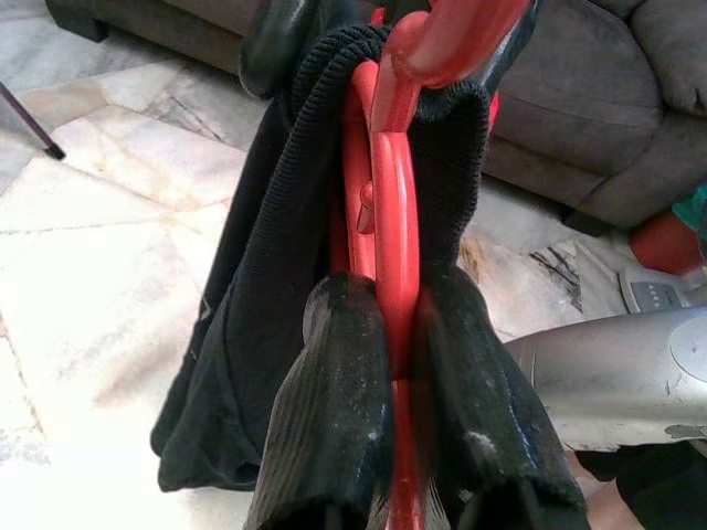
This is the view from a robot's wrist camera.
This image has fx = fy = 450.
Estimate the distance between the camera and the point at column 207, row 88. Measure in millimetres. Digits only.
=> 1226
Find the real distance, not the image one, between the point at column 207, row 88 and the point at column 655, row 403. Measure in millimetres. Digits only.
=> 1254
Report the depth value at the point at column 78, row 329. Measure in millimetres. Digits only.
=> 791
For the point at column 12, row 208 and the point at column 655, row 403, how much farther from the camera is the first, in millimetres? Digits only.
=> 595
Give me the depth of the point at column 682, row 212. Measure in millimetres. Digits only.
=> 1235
